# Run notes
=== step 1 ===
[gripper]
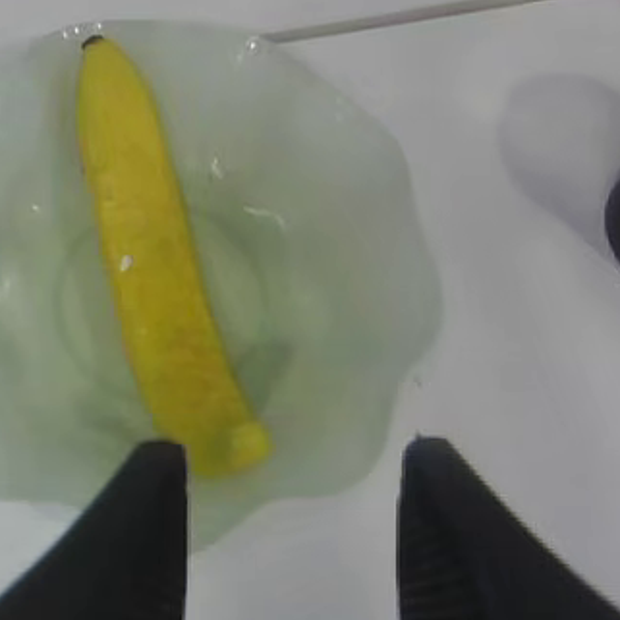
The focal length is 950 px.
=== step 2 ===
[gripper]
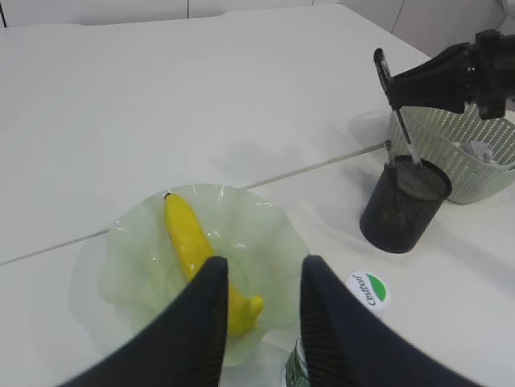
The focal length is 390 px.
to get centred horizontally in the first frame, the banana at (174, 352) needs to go right.
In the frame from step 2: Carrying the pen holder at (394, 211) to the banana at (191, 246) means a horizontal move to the left in the frame.
